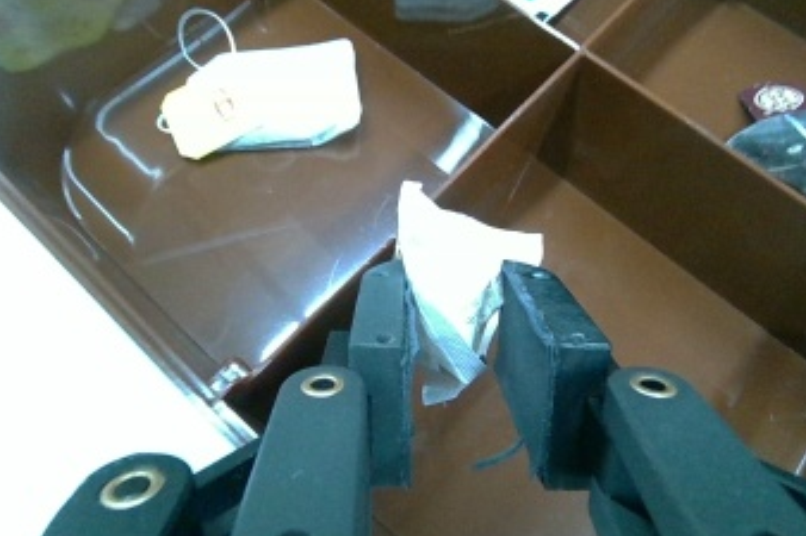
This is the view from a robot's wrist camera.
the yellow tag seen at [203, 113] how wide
2.6 centimetres
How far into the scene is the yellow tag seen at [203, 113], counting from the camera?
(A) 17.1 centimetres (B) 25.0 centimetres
A
